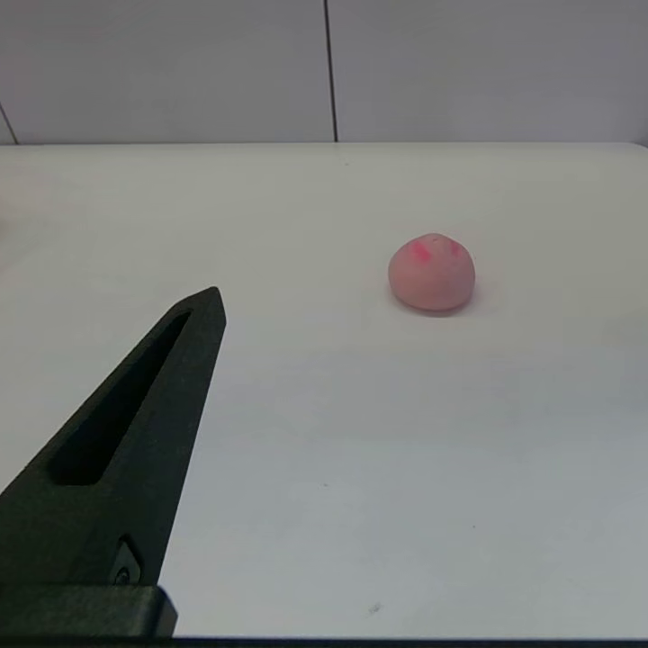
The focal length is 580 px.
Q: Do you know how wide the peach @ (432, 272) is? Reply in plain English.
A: Around 63 mm, I'd say.
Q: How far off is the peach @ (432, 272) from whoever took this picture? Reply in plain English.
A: The peach @ (432, 272) sits about 400 mm away.
